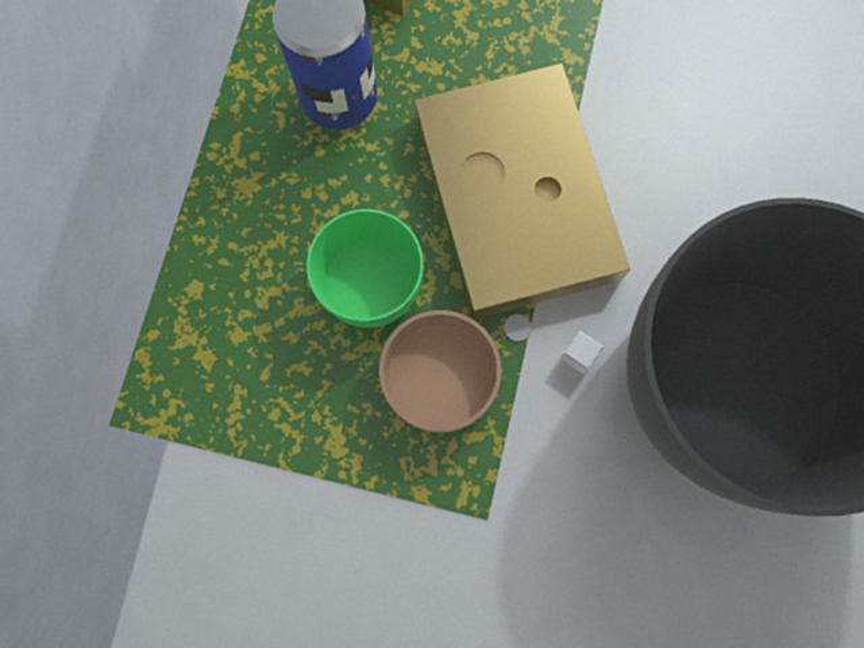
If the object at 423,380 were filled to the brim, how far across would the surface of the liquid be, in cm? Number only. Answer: 8.5
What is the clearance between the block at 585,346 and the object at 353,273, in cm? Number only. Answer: 12.1
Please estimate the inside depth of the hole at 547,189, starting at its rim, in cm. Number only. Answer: 0.9
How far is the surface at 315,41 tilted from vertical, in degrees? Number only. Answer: 89
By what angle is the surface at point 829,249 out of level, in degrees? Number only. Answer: 84
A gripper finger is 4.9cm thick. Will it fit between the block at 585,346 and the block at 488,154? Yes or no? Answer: no
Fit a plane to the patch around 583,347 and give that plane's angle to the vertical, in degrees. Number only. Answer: 90
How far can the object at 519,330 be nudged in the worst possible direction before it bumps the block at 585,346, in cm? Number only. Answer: 3.0
